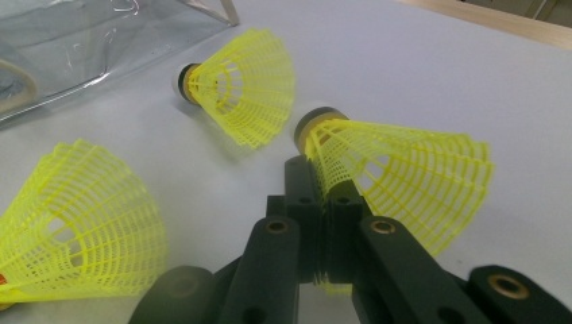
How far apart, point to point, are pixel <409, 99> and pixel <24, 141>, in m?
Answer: 0.259 m
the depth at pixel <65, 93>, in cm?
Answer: 21.8 cm
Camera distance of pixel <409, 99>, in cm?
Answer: 20.6 cm
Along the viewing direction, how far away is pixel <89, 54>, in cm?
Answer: 25.6 cm
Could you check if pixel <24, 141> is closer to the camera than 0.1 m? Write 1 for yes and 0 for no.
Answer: 0
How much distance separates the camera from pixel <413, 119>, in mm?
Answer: 192 mm
